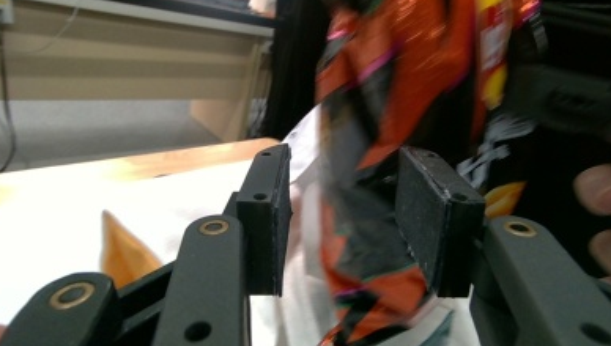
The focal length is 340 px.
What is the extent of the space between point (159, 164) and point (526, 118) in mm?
445

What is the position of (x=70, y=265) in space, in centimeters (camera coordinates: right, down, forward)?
(-19.5, 7.6, 28.5)

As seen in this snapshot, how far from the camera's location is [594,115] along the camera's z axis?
0.498 ft

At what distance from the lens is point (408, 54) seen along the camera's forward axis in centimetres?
13.9

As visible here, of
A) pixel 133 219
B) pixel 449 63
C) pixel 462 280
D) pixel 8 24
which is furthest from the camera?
pixel 8 24

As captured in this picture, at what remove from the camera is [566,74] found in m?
0.15

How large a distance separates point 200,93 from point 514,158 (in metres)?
1.76

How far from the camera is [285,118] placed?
164.0 centimetres

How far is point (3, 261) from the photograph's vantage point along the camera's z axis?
0.27 meters

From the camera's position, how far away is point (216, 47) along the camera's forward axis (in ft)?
5.50

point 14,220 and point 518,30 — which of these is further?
point 14,220

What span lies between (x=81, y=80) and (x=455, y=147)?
5.086 feet

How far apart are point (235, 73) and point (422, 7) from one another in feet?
5.98

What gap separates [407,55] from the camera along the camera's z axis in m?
0.14

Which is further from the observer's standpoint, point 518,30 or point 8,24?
point 8,24

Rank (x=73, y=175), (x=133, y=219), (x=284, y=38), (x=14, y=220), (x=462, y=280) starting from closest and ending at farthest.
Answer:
1. (x=462, y=280)
2. (x=133, y=219)
3. (x=14, y=220)
4. (x=73, y=175)
5. (x=284, y=38)

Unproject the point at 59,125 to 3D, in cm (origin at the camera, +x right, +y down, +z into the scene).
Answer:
(-133.4, -26.1, 185.2)

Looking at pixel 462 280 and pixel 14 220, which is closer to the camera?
pixel 462 280

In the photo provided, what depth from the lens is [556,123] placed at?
6.25 inches

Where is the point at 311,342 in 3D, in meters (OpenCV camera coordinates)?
(0.004, 0.105, 0.213)

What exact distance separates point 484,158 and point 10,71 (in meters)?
1.52

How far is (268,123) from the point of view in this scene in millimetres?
1646

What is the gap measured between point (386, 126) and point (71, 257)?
0.951ft
